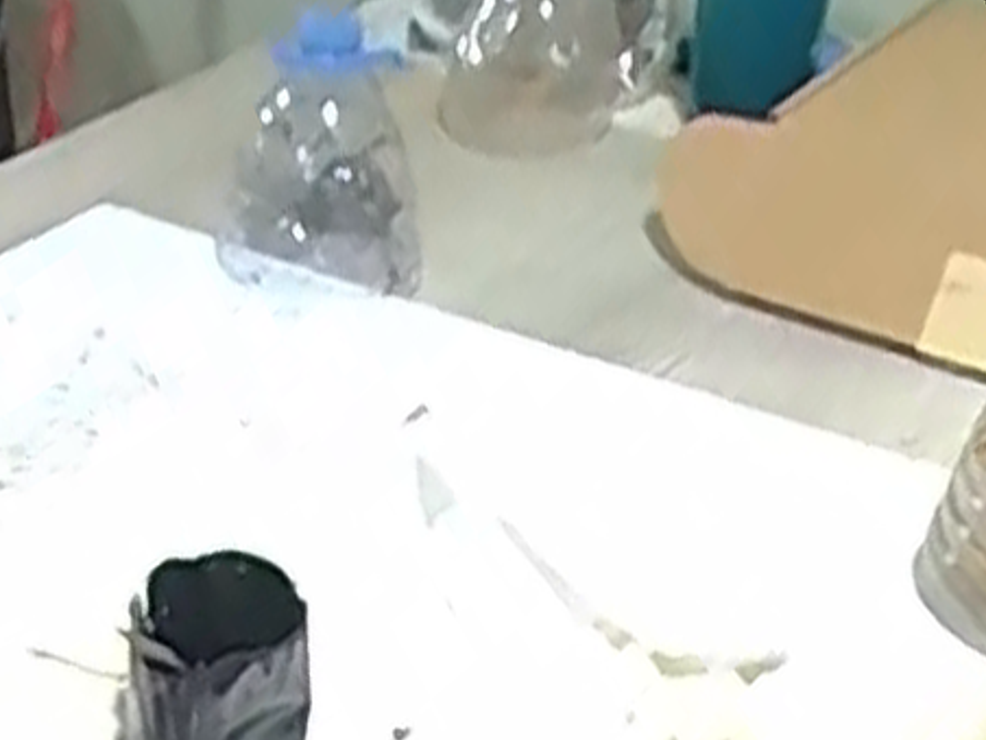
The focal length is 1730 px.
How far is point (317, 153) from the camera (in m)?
0.769
